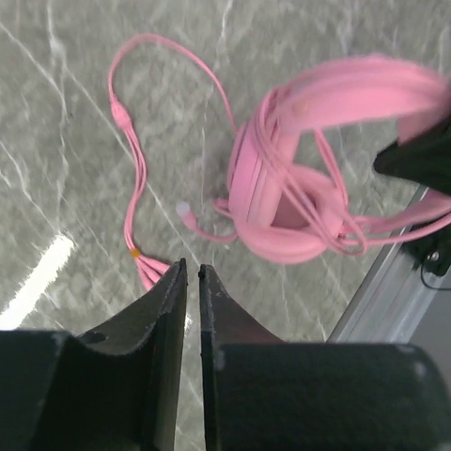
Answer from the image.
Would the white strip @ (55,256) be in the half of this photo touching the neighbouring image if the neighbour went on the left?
yes
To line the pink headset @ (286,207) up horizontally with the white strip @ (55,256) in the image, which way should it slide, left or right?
left
